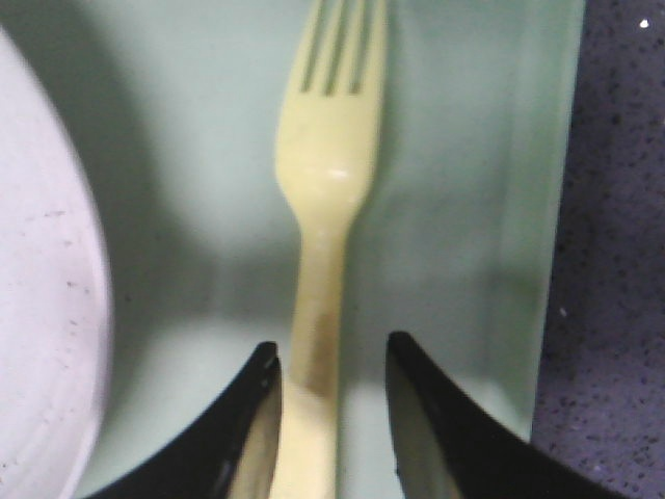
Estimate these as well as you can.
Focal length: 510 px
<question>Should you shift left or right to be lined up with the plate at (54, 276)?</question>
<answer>From what I can see, left.</answer>
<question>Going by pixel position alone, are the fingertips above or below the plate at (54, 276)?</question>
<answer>The fingertips appear below the plate at (54, 276) in the 2D image.</answer>
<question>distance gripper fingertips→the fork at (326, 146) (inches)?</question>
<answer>2.1 in from the fingertips.</answer>
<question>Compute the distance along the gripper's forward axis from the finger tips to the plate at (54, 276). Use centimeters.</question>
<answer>It's 1.7 cm.</answer>
